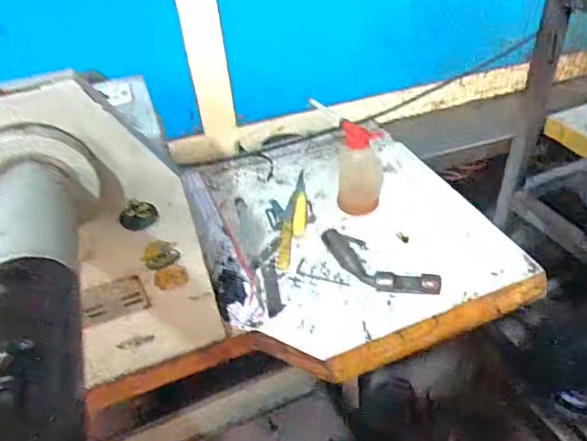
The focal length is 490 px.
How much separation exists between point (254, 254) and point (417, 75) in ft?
2.111

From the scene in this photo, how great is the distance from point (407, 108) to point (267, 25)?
0.334 metres

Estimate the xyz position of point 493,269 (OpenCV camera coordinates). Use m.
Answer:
(0.243, 0.059, 0.595)

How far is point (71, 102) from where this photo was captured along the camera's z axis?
342 mm

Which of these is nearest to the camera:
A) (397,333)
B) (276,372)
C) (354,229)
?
(397,333)

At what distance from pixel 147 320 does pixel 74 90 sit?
0.250 meters

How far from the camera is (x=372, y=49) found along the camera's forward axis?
3.378 ft

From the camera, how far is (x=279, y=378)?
1.197 m

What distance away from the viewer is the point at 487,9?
39.55 inches

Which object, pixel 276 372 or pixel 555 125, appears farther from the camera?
pixel 276 372

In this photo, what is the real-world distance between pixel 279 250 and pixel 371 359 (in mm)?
189

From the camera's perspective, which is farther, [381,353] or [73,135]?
[381,353]

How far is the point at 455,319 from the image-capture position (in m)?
0.555

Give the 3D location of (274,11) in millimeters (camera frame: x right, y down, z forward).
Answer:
(-35, -385, 900)

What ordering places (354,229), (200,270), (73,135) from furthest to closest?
(354,229)
(200,270)
(73,135)

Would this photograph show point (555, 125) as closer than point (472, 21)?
Yes

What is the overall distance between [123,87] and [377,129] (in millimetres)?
464

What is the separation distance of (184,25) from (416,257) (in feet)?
1.746

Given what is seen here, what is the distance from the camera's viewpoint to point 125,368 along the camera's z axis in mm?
522

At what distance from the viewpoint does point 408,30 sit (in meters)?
1.029

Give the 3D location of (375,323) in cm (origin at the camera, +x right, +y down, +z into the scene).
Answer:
(9.2, 11.6, 55.0)

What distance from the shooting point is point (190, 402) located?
1090 mm

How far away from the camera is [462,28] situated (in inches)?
40.22
